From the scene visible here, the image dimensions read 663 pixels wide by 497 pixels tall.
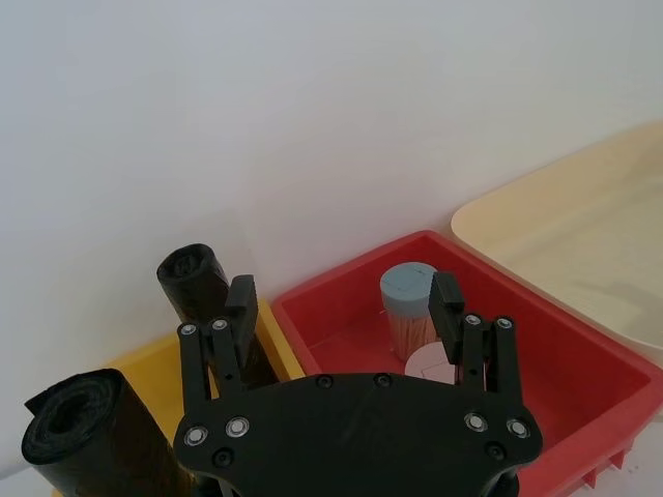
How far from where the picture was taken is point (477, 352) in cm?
14.2

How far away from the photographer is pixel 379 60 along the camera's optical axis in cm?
34.8

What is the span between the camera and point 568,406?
299mm

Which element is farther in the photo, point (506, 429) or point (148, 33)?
point (148, 33)

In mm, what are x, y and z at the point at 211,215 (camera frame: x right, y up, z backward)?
(-99, 28, -339)

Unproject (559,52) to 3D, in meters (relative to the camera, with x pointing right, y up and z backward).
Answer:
(0.238, 0.204, -0.418)

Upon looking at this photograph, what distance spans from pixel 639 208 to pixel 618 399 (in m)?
0.34

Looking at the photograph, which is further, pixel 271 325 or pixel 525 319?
pixel 271 325

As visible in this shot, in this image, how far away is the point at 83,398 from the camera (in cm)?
19.2

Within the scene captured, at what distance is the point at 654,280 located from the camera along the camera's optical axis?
1.291 ft

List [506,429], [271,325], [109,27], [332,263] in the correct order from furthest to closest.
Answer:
[332,263] → [271,325] → [109,27] → [506,429]

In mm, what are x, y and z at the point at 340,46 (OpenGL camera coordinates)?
(8, 165, -330)

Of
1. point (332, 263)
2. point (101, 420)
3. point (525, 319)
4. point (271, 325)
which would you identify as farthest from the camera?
point (332, 263)

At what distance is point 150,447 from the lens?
0.660 feet

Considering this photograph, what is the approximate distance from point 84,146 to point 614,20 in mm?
522

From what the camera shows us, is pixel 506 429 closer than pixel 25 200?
Yes

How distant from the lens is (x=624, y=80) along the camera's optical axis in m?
0.47

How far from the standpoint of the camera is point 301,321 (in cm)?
39.2

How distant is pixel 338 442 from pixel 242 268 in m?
0.28

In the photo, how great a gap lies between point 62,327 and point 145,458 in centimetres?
19.0

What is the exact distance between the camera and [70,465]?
0.17 m

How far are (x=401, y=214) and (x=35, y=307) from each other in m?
0.33

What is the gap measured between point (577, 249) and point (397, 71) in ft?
0.94
